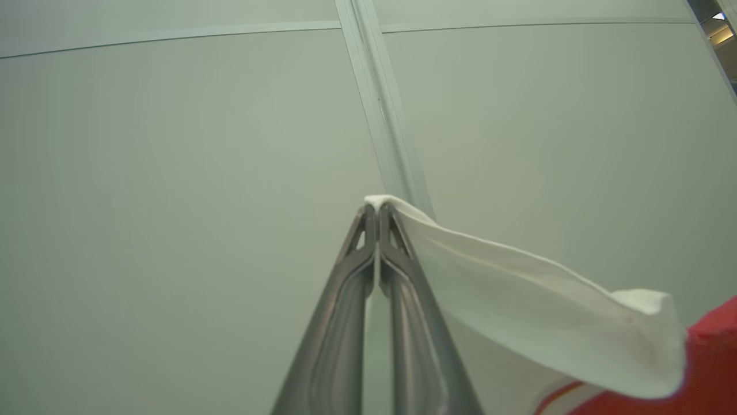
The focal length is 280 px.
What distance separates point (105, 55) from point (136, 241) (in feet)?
0.893

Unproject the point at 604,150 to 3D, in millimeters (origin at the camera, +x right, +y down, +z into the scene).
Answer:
(460, -95, 535)

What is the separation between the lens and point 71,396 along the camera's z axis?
30.1 centimetres

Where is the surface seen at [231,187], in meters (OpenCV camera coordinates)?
(-0.191, -0.017, 0.394)

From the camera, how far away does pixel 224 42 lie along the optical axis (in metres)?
0.429

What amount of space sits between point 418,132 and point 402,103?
2.22 inches

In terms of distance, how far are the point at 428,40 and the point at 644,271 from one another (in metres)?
0.575

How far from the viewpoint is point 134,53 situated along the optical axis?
0.395 metres

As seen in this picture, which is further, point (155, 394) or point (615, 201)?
point (615, 201)

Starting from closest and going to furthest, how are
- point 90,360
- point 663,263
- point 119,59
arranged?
point 90,360 < point 119,59 < point 663,263

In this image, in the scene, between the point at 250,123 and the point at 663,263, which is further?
the point at 663,263

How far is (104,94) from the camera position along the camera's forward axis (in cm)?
37.6

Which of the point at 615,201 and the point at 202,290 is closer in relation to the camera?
the point at 202,290

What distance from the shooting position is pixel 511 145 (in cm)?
50.1

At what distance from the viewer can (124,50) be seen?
0.390 m

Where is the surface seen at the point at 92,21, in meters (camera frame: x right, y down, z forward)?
(-0.397, -0.256, 0.378)

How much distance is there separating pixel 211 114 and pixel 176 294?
0.252m

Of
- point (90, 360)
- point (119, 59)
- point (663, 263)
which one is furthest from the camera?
point (663, 263)

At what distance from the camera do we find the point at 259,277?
14.76 inches

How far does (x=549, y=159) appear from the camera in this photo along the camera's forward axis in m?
0.509

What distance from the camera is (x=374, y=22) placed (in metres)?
0.483

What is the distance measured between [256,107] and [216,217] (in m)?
0.173

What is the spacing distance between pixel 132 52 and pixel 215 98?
5.31 inches
